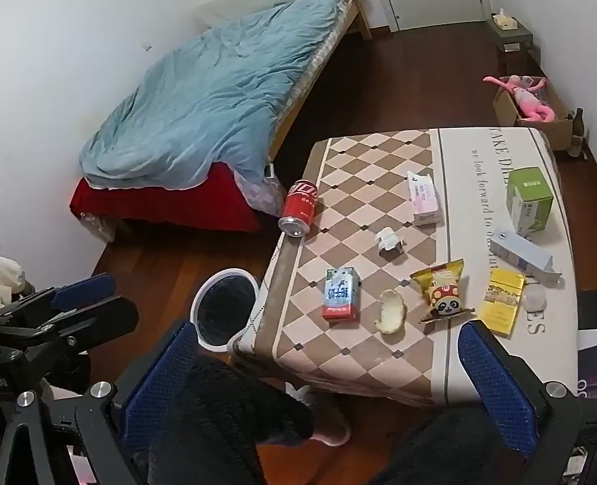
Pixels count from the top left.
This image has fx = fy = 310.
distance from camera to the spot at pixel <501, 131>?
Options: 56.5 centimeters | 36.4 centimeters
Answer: 56.5 centimeters
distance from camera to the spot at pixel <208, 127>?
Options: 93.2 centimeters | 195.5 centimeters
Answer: 93.2 centimeters
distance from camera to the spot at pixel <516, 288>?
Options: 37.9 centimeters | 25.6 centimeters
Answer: 37.9 centimeters
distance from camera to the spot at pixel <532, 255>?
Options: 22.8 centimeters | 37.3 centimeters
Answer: 37.3 centimeters
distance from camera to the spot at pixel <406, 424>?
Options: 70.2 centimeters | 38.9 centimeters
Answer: 70.2 centimeters
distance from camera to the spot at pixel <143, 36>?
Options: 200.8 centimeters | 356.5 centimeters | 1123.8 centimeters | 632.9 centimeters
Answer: 200.8 centimeters
